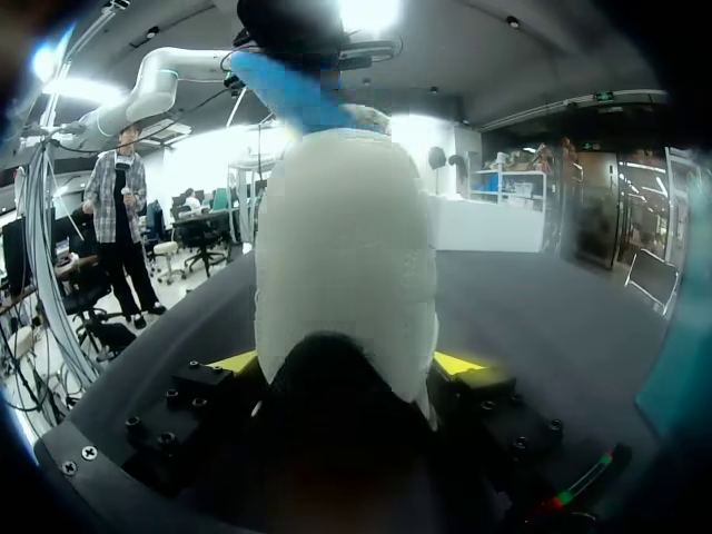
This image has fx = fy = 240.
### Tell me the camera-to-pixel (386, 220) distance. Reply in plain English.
The camera is separated from pixel (386, 220) by 7 cm.

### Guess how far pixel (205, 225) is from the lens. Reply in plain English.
Pixel (205, 225) appears at a camera distance of 203 cm.

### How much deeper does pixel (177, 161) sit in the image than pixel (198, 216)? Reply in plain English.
In this image, pixel (177, 161) is behind pixel (198, 216) by roughly 190 cm.

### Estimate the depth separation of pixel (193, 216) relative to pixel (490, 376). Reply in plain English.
Pixel (193, 216) is farther from the camera than pixel (490, 376) by 170 cm.

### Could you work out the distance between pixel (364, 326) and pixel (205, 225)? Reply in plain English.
Taking depth into account, pixel (364, 326) and pixel (205, 225) are 248 cm apart.

